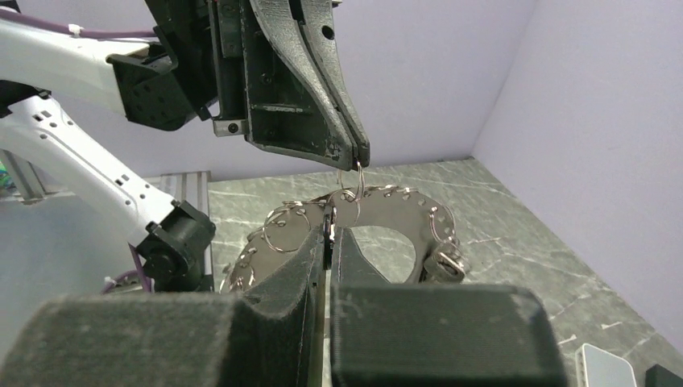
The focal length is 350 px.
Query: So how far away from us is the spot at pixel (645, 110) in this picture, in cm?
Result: 59 centimetres
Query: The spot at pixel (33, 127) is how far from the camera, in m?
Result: 0.37 metres
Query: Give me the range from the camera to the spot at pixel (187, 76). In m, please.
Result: 0.28 metres
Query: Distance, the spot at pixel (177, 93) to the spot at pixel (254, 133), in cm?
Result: 12 centimetres
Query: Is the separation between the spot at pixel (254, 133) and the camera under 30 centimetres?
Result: yep
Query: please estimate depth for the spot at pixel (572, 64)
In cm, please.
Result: 71 centimetres
